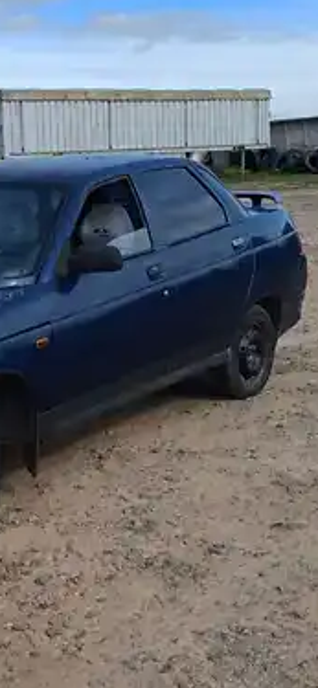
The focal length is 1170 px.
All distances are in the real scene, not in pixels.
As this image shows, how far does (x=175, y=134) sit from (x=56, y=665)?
41339 millimetres

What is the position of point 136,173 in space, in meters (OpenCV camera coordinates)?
(-0.12, -0.93, 6.44)

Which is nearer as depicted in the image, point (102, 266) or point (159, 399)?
point (102, 266)

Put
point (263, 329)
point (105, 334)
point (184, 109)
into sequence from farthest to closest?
point (184, 109) > point (263, 329) > point (105, 334)

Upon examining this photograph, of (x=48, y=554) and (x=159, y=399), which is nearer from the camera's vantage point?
(x=48, y=554)

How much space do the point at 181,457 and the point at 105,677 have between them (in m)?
2.48

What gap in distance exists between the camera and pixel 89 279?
567 cm

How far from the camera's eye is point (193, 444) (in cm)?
632

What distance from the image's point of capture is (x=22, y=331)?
514 cm

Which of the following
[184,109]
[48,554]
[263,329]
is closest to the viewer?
[48,554]

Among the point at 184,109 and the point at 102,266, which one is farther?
the point at 184,109

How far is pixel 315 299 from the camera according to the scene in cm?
1129

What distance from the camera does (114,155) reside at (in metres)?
6.87

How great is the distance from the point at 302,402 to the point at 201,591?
9.91 feet

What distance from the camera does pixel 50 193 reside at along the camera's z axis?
19.3 ft

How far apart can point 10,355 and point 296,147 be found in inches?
1760

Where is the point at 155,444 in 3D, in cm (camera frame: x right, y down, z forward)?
(-2, 55, 632)

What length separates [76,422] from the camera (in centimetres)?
556

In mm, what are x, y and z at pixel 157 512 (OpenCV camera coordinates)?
(-8, 759, 5226)

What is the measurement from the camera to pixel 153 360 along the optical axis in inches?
242

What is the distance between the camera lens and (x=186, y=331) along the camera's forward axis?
644 centimetres

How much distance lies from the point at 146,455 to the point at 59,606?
1.97 m

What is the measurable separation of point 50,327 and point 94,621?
5.40 ft
